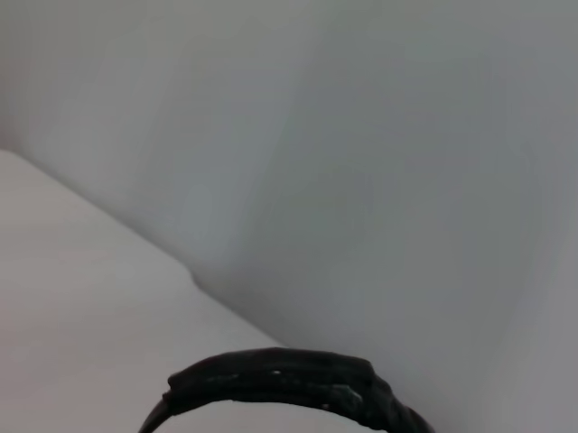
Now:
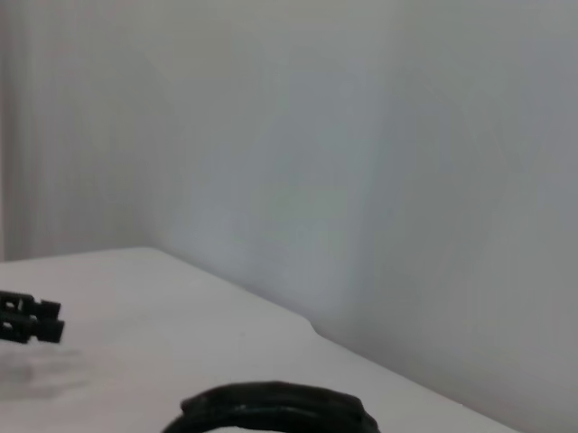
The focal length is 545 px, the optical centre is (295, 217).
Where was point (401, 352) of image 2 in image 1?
[280, 318]
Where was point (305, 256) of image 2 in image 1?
[195, 201]
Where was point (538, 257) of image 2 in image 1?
[436, 251]
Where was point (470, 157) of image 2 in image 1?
[391, 135]
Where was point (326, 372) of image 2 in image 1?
[200, 332]
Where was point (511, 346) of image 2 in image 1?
[391, 332]
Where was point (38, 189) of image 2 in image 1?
out of view
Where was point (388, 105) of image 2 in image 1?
[316, 57]
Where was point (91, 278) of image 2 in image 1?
out of view
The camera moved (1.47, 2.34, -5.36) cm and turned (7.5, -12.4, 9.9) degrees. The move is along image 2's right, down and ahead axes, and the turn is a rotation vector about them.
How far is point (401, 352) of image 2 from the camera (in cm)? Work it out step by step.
In image 1: (280, 318)
Lens distortion: small
Corrected for the turn = (280, 318) rotated by (-7.5, 12.4, -9.9) degrees = (426, 388)
Parallax in y = 388 - 352 = 36 px
Pixels from centre = 388 - 217 = 171 px
Depth = (focal length * move down - pixels from centre * move ahead) / parallax = (545 * 2.34 - 171 * (-5.36)) / 36 = (1275.3 - (-916.56)) / 36 = 2191.86 / 36 = 60.9 cm
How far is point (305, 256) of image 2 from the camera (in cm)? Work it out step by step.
In image 1: (195, 201)
Lens distortion: small
Corrected for the turn = (195, 201) rotated by (-7.5, 12.4, -9.9) degrees = (318, 279)
Parallax in y = 279 - 256 = 23 px
Pixels from centre = 279 - 217 = 62 px
Depth = (focal length * move down - pixels from centre * move ahead) / parallax = (545 * 2.34 - 62 * (-5.36)) / 23 = (1275.3 - (-332.32)) / 23 = 1607.62 / 23 = 69.9 cm
